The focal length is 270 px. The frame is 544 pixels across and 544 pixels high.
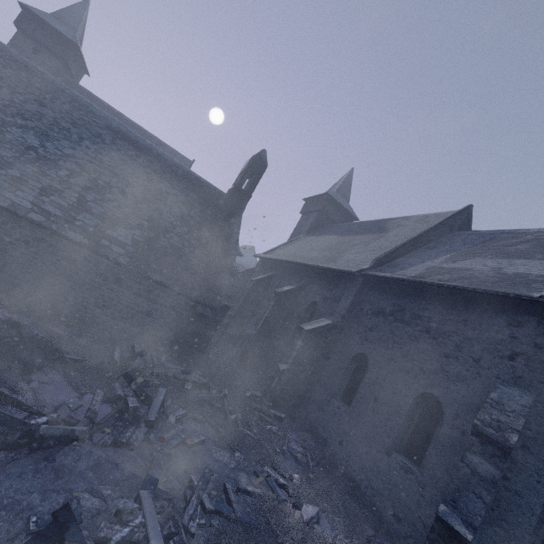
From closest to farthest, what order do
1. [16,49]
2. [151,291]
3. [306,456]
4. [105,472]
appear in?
1. [105,472]
2. [306,456]
3. [151,291]
4. [16,49]

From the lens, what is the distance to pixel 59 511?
12.7 ft

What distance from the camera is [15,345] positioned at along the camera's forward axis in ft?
20.3

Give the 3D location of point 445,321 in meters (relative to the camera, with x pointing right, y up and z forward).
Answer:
(5.34, -1.53, 8.36)

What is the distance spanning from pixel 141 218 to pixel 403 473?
1317 cm

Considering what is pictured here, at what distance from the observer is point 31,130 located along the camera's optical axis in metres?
11.3

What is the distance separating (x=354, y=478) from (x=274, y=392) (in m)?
3.85

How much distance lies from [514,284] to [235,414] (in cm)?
916

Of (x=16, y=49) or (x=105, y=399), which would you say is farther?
(x=16, y=49)

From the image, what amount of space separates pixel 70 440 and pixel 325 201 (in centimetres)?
2372

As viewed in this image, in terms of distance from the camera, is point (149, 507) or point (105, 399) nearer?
point (149, 507)

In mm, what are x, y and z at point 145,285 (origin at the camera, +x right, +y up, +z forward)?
(-5061, -528, 10906)

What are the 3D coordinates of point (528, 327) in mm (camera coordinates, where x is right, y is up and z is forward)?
(6264, -1361, 6648)

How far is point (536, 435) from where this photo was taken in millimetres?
5992

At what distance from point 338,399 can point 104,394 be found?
791 centimetres

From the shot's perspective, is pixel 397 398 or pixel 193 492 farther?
pixel 397 398

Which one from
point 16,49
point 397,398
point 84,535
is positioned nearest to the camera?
point 84,535

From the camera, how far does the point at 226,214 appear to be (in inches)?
656

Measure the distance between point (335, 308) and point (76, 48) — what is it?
30.4 meters

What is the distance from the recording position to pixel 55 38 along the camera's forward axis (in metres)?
22.4

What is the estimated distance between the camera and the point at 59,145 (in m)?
11.7

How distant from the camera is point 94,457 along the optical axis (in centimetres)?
520

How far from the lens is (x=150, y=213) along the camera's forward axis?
1274 cm
